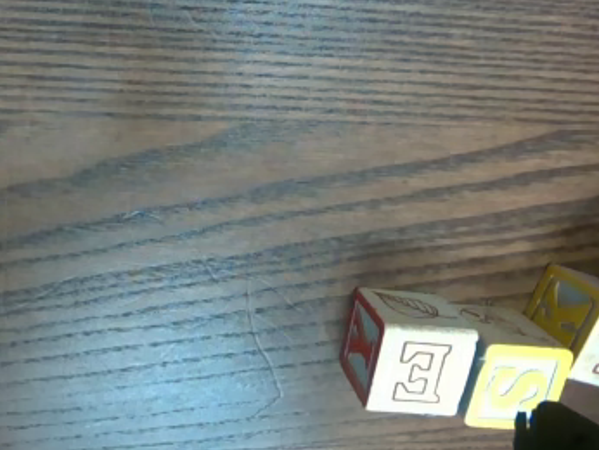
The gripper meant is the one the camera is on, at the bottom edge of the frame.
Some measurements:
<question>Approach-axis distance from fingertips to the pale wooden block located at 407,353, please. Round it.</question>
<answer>6 centimetres</answer>
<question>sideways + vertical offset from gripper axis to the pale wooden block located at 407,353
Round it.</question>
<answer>Right: 5 centimetres, down: 3 centimetres</answer>
